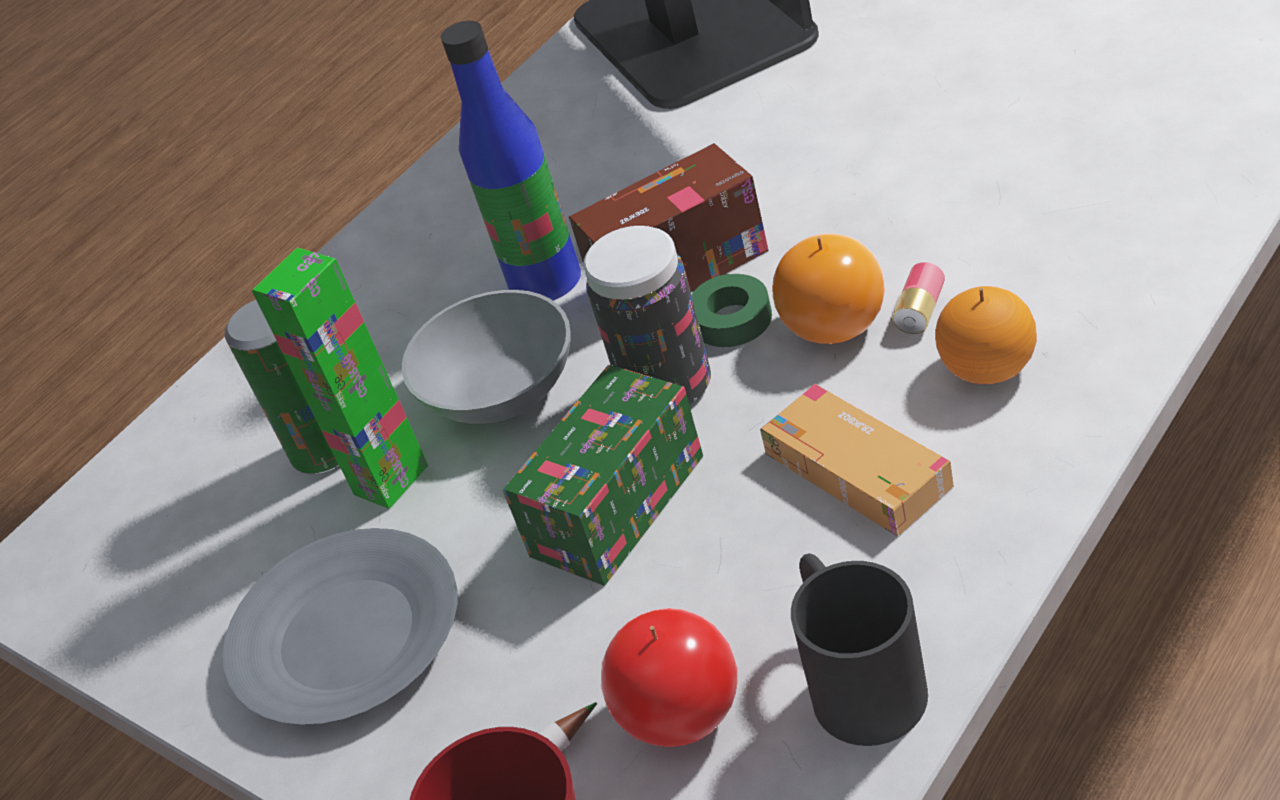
The surface at x=899, y=38 from the box at x=341, y=375, distance? Tell me briefly.
Approximately 25.1 inches.
What's the camera depth reading for the surface at x=373, y=521? Tell me briefly.
Somewhere near 45.8 inches.
From the camera, how far is the jar at x=646, y=308? Answer in a sentence.
I'd say 43.4 inches.
Which one is more distant from the lens: the bowl at x=488, y=356 or the box at x=341, y=375? Tell me briefly.
the bowl
how far away is the jar at x=646, y=308 from the bowl at x=488, y=356
Answer in a sentence.
It's about 7.8 inches.
Find the distance between the surface at x=733, y=276 and the camera. Tell me briefly.
Around 48.8 inches.
Which is at less depth: the surface at x=712, y=170 or the surface at x=810, y=451? Tell me briefly.
the surface at x=810, y=451
From where the camera is, is the surface at x=899, y=38 the more distant one compared to the surface at x=353, y=477?
yes
